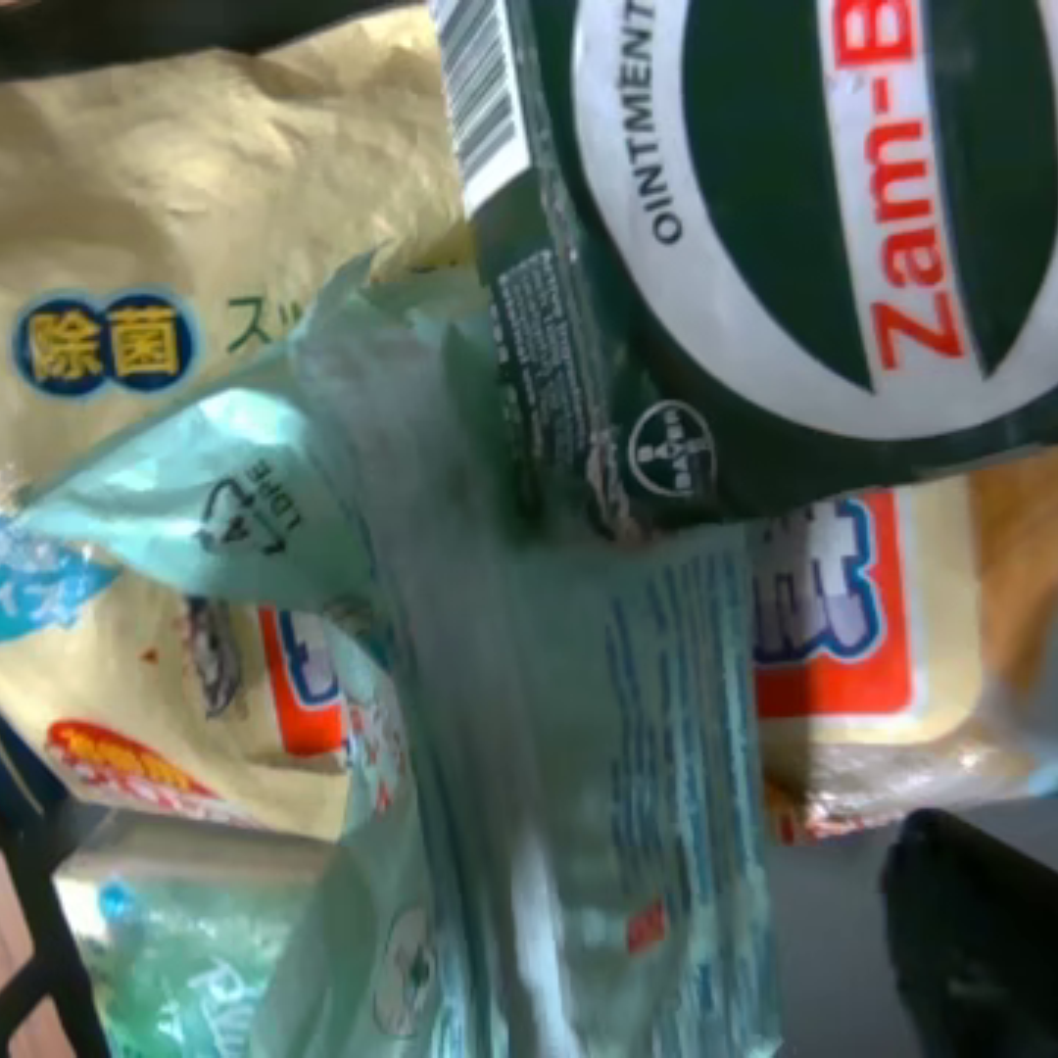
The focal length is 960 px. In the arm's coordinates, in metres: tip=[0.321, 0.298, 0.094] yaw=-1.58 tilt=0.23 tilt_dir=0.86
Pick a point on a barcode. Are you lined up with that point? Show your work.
Barcode: pixel (471, 121)
Going straight down, the gripper lands at: (414, 867)
Gap right in the image ≈ 0.001 m
Gap up in the image ≈ 0.070 m
Image right, in the arm's axes = (cos(yaw), sin(yaw)) = (cos(-1.58), sin(-1.58)) = (-0.009, -1.000)
Image up, in the arm's axes = (-sin(yaw), cos(yaw)) = (1.000, -0.009)
Move = gap right * image right + gap up * image up = 0.001 * (-0.009, -1.000) + 0.070 * (1.000, -0.009) = (0.070, -0.002) m
Target = tip + move = (0.321, 0.298) + (0.070, -0.002) = (0.391, 0.296) m
Distance to move = sqrt(0.070^2 + (-0.002)^2) = 0.070 m
Lined up (within 0.02 m)? 0.070 >= 0.02, so no
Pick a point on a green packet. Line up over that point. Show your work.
Green packet: pixel (839, 207)
Going straight down, the gripper lands at: (414, 867)
Gap right in the image ≈ 0.034 m
Gap up in the image ≈ 0.062 m
Image right, in the arm's axes = (cos(yaw), sin(yaw)) = (cos(-1.58), sin(-1.58)) = (-0.009, -1.000)
Image up, in the arm's axes = (-sin(yaw), cos(yaw)) = (1.000, -0.009)
Move = gap right * image right + gap up * image up = 0.034 * (-0.009, -1.000) + 0.062 * (1.000, -0.009) = (0.062, -0.035) m
Target = tip + move = (0.321, 0.298) + (0.062, -0.035) = (0.383, 0.263) m
Distance to move = sqrt(0.062^2 + (-0.035)^2) = 0.071 m
Already lined up (within 0.02 m)? 0.071 >= 0.02, so no
